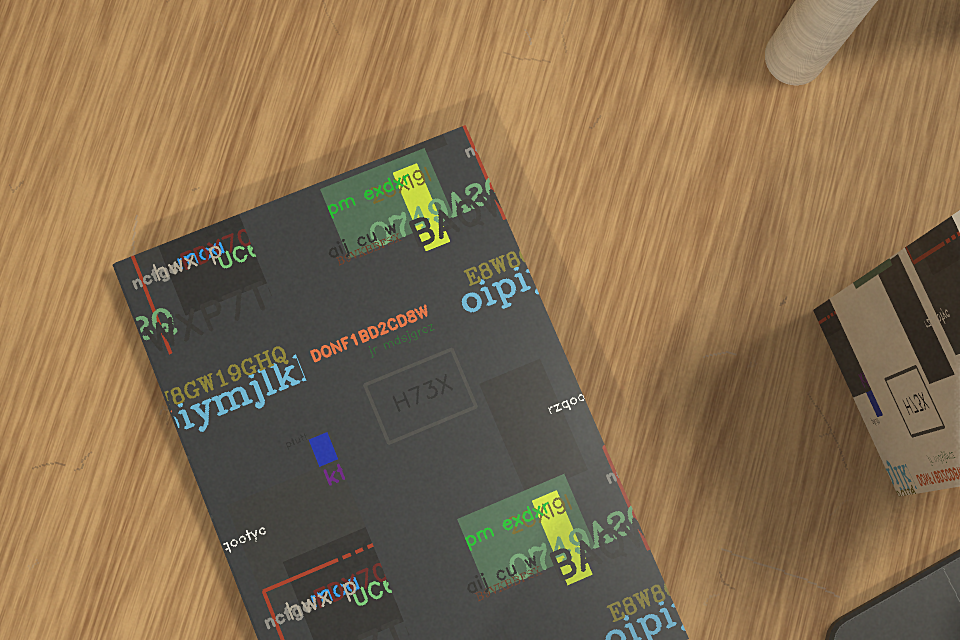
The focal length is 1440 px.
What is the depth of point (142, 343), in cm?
55.3
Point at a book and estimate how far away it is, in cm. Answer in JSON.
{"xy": [392, 417], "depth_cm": 53.8}
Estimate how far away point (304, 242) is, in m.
0.548
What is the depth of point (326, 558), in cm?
52.8
